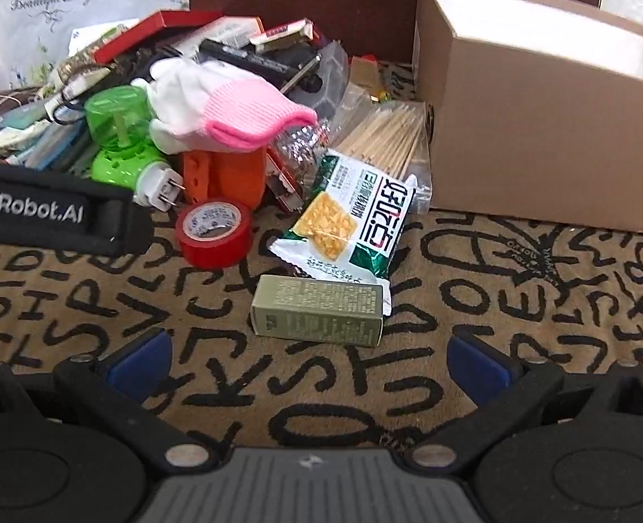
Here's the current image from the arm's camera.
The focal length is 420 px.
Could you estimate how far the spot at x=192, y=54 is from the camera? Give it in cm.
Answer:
About 32.9 cm.
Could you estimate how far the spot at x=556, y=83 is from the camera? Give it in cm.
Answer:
About 18.6 cm.
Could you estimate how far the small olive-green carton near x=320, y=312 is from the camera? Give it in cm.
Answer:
About 18.8 cm.
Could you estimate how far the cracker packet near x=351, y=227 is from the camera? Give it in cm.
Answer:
About 21.4 cm.
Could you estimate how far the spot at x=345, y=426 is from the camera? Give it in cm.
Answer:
About 16.7 cm.
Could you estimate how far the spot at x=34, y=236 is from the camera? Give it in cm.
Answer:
About 9.0 cm.
